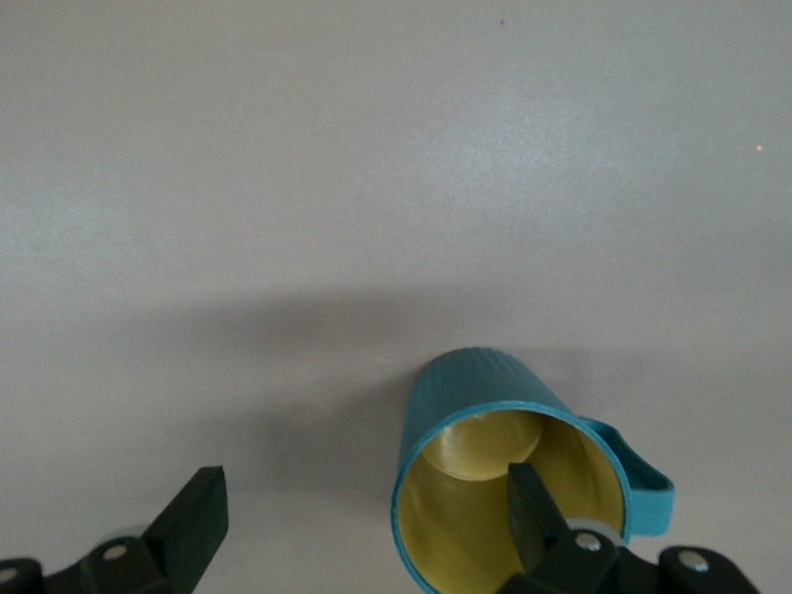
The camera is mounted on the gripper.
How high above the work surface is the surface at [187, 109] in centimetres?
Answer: 0.0 cm
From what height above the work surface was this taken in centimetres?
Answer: 24.5 cm
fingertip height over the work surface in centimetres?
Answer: 9.0 cm
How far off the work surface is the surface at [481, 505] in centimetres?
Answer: 2.7 cm
